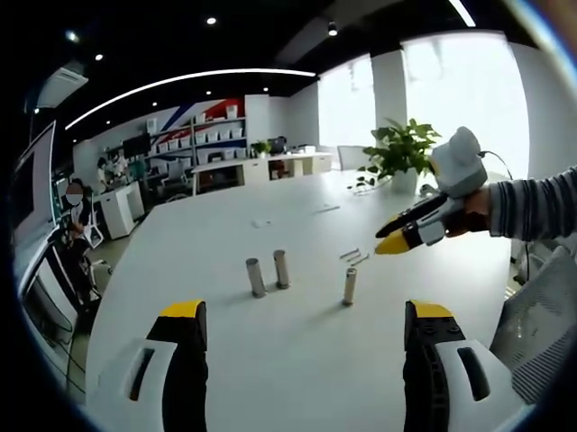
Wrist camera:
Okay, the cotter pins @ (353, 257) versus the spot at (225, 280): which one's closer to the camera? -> The spot at (225, 280).
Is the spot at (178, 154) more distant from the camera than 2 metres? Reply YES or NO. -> YES.
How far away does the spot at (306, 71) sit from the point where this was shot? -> 3.46 metres.
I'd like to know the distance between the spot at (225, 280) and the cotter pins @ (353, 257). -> 0.25 metres.
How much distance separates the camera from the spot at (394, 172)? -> 0.76 metres.
